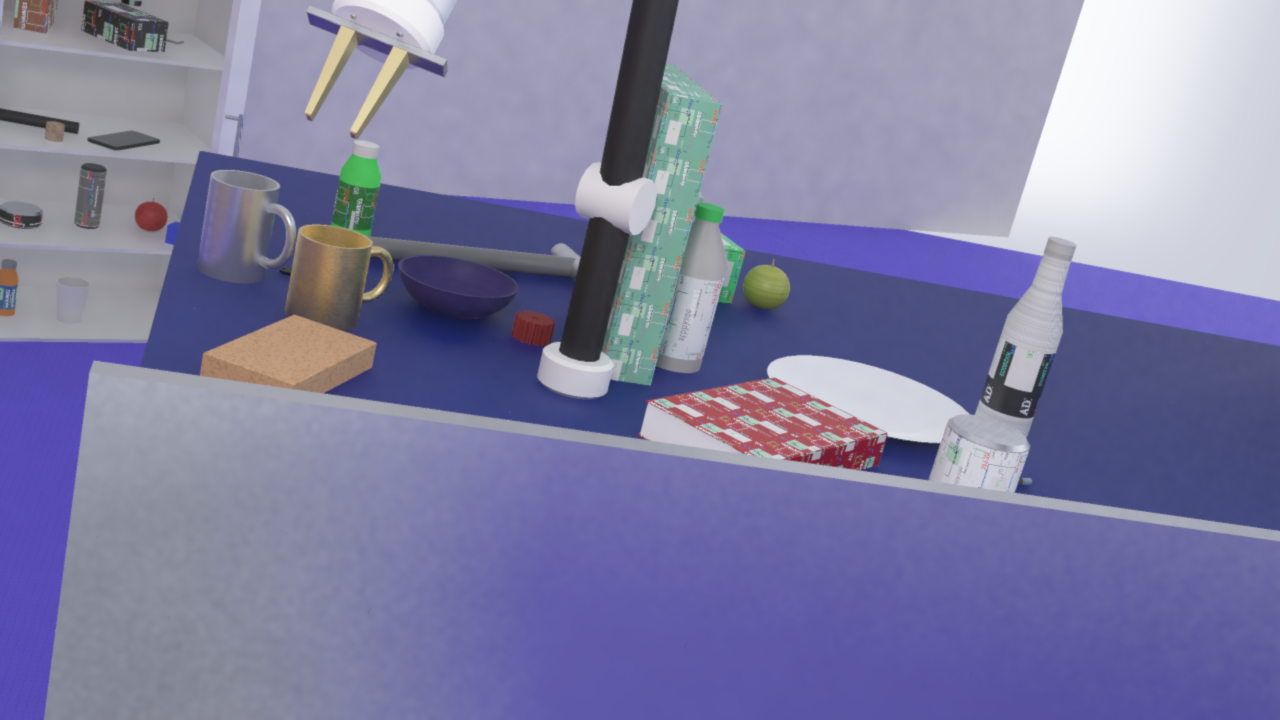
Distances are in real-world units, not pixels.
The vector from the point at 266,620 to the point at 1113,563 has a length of 60 cm.
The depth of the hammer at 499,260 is 184 cm.
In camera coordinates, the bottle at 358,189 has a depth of 181 cm.
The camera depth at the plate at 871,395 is 173 cm.
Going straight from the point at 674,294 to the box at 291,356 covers 44 cm.
